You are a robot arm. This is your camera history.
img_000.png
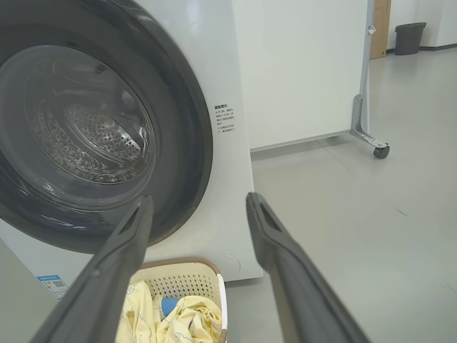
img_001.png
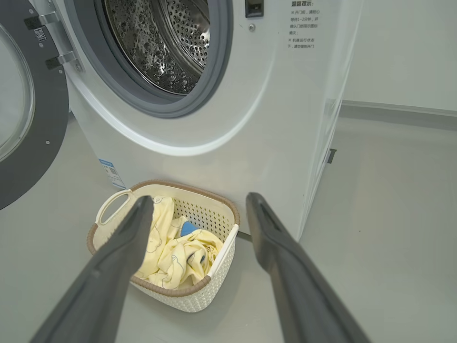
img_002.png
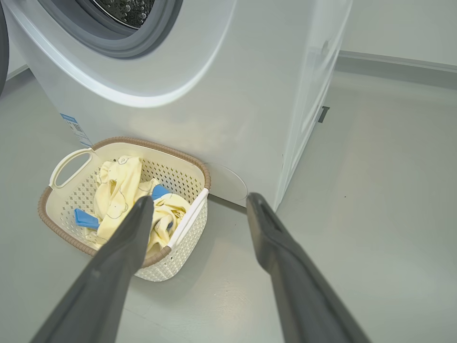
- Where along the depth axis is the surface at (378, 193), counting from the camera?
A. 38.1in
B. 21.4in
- B
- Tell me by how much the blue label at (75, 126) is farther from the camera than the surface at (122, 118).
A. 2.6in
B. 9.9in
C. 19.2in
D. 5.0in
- D
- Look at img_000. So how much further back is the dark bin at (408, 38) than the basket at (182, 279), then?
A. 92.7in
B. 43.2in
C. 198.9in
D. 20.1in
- A
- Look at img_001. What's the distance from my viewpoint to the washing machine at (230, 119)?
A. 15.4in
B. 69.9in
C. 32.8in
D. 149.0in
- A
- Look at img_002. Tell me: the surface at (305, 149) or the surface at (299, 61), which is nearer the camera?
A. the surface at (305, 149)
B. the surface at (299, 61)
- B
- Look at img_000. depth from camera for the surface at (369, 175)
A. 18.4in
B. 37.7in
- B
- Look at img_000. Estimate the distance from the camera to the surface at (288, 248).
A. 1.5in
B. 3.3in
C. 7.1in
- B
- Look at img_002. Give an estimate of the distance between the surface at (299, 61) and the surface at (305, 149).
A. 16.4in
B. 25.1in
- A
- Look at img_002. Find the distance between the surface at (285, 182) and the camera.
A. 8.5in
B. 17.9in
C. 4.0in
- B
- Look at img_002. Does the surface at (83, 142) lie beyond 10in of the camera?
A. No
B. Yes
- B
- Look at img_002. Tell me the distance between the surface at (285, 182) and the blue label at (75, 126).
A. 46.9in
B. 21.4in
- B
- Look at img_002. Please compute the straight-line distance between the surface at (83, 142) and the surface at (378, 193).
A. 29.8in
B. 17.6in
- A
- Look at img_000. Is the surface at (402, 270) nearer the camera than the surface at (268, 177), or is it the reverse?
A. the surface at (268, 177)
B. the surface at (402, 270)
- B
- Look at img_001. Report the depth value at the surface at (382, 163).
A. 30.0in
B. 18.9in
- A
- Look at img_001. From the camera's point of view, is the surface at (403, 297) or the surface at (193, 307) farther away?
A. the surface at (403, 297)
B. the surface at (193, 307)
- A
